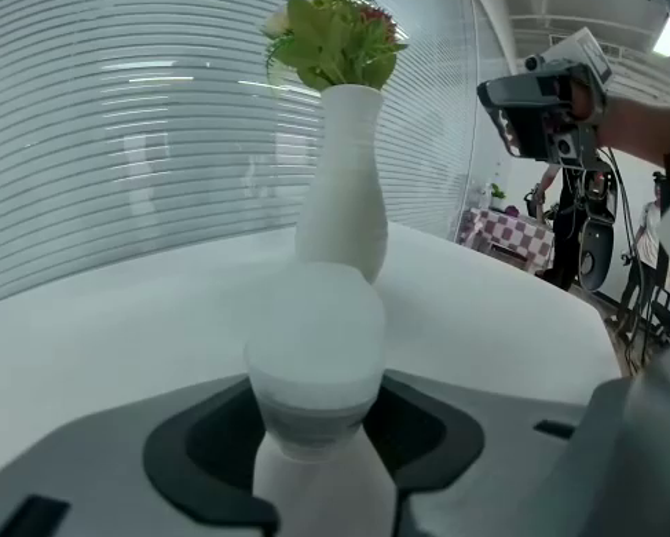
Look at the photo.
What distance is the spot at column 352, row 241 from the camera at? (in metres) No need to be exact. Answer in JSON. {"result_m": 0.19}
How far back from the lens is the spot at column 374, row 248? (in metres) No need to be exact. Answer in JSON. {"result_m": 0.20}
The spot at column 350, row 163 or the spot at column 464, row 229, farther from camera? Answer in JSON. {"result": "spot at column 464, row 229"}
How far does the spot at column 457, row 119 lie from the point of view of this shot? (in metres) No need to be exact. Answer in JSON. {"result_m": 0.88}
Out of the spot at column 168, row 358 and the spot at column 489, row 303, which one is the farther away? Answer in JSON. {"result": "spot at column 489, row 303"}
